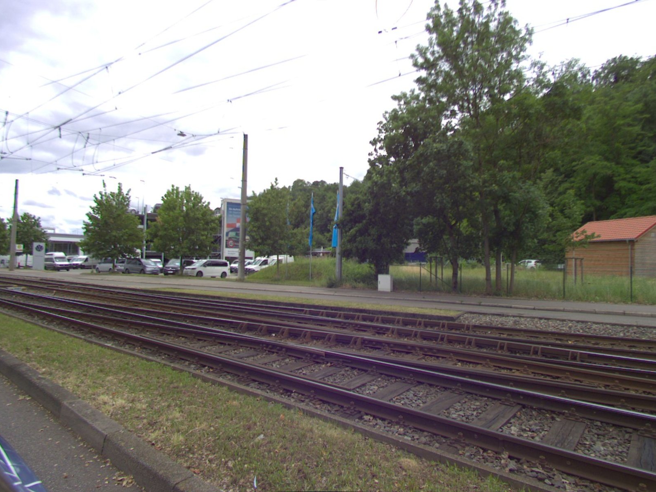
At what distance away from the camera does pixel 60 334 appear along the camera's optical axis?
25.0 ft

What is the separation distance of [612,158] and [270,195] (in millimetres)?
44373

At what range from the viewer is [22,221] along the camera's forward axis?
189 ft

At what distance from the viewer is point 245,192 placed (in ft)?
104

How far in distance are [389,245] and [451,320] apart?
50.2ft

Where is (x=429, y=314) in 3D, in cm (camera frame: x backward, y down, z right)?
(-1165, 190, 290)

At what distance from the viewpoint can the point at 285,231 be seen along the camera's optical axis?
30.7 m

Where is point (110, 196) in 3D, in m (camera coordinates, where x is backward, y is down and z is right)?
(-44.61, -5.30, -23.79)

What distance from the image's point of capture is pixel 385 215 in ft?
77.3

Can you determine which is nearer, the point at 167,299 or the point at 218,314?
the point at 218,314

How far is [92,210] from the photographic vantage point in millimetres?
43328

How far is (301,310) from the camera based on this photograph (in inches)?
504

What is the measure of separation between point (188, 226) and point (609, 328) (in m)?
33.2

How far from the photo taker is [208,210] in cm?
3722

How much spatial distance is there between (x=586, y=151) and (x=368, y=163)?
37.7 meters

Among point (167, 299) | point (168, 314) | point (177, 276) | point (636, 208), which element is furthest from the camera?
point (636, 208)

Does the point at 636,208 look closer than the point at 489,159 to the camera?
No

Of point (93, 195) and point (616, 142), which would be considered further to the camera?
point (616, 142)

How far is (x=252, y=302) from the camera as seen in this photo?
15141mm

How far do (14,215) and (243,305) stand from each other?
51580mm

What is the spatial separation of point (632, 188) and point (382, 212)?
134ft

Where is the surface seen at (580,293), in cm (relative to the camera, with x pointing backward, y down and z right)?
(-1967, 220, 1206)

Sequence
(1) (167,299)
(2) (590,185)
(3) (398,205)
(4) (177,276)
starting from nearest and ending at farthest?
(1) (167,299)
(3) (398,205)
(4) (177,276)
(2) (590,185)
